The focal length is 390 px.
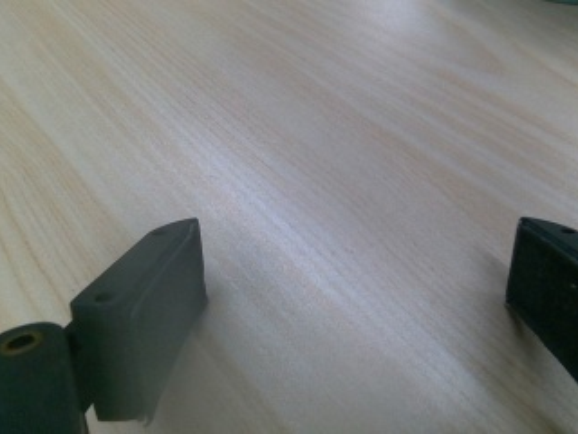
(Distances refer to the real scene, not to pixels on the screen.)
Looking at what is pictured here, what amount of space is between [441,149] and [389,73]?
0.123 feet

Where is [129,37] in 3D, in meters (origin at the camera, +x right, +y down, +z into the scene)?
(-0.063, -0.072, 0.161)

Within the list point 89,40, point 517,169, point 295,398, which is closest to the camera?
point 295,398

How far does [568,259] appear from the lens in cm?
6.7

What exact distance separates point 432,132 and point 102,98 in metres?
0.116

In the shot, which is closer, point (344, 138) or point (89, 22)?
point (344, 138)

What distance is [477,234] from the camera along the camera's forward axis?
107 millimetres

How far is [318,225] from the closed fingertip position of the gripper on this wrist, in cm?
1.0

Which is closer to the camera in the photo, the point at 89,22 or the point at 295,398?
the point at 295,398

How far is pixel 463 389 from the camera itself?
0.089 metres

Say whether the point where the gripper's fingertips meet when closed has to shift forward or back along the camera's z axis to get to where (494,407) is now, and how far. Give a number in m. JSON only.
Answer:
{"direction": "back", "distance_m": 0.025}

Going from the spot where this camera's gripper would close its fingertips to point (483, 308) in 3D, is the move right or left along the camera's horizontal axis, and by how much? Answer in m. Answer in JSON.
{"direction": "right", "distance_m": 0.032}

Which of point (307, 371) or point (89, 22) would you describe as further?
point (89, 22)

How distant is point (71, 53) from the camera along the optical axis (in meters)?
0.159

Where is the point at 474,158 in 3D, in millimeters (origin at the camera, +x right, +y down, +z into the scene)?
(58, -18, 119)

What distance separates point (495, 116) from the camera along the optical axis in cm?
12.6

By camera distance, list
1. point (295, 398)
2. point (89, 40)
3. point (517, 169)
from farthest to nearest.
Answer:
point (89, 40), point (517, 169), point (295, 398)

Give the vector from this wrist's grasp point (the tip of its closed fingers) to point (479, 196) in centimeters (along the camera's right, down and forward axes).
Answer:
(3.9, -1.3, 0.1)

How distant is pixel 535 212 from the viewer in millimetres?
108

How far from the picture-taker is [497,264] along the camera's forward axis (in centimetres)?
10.2

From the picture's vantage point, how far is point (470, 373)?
90 millimetres

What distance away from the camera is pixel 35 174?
0.427ft

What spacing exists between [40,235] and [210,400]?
7.0cm

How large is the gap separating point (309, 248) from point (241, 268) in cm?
1.9

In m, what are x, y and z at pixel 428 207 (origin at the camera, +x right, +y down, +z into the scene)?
(0.041, -0.003, 0.112)

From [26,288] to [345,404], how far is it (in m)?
0.090

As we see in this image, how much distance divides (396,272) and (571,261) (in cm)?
4.4
